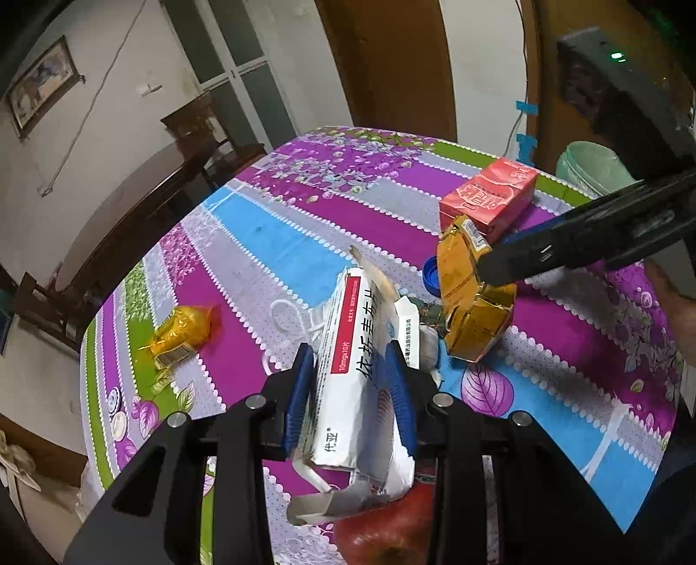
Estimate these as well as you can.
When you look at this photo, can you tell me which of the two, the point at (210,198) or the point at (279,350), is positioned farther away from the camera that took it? point at (210,198)
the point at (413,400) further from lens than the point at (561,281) No
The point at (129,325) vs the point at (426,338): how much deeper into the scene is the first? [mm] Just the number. 145
